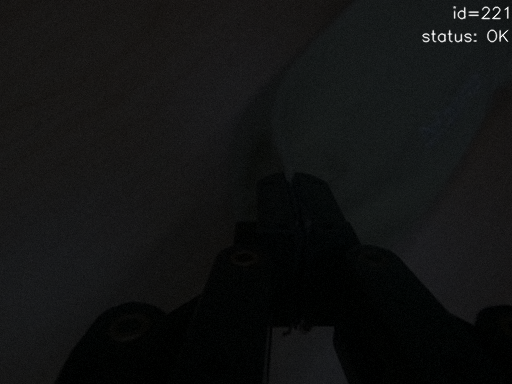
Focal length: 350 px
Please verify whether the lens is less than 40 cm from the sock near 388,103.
Yes.
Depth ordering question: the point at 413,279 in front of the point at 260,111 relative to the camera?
Yes.
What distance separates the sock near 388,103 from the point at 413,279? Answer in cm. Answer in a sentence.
That's roughly 12 cm.
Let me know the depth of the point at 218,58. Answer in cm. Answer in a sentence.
It's roughly 18 cm from the lens.
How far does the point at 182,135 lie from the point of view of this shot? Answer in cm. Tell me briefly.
16 cm.
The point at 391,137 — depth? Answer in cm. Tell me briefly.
Close to 16 cm.
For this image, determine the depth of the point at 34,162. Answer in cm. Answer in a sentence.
It's 15 cm away.
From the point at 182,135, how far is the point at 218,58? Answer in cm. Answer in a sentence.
It comes to 5 cm.
